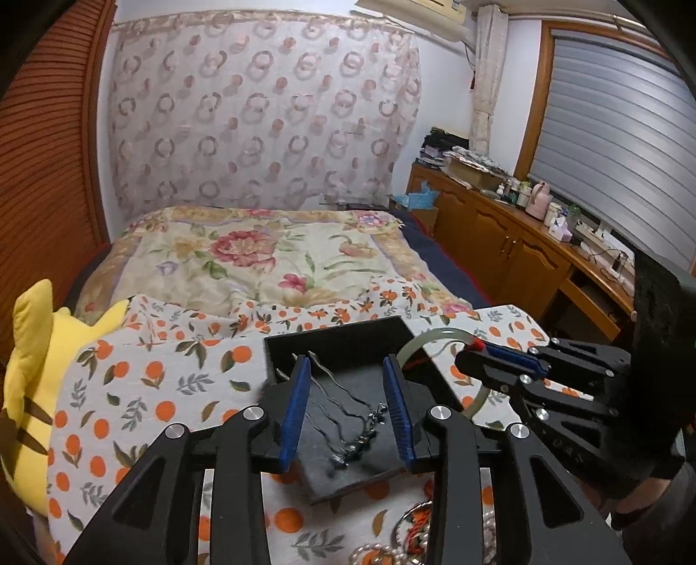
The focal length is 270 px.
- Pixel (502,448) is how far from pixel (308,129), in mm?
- 1992 mm
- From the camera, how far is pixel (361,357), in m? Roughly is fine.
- 0.26 m
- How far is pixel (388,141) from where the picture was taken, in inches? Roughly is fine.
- 71 in
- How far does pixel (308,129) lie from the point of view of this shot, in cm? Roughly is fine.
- 161 cm
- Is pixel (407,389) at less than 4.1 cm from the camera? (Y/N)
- N
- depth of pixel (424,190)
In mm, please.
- 1884 mm
